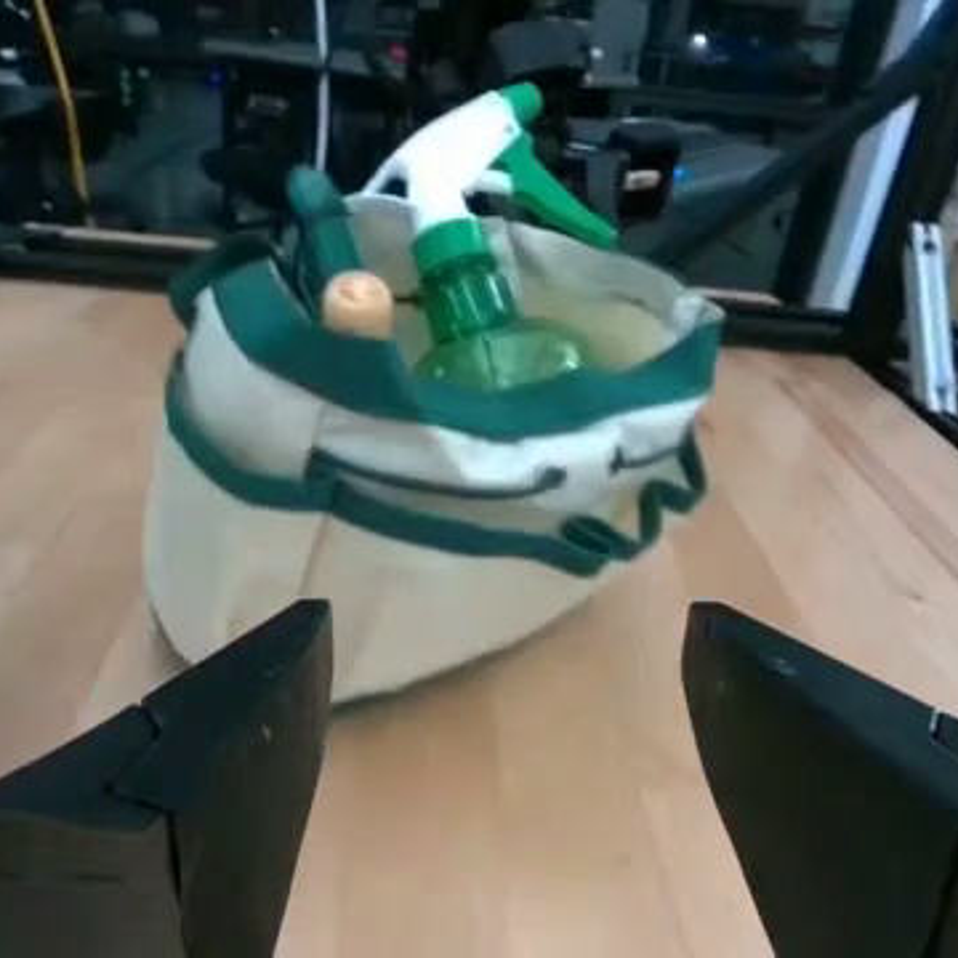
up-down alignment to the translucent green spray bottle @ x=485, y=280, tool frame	up 0.017 m
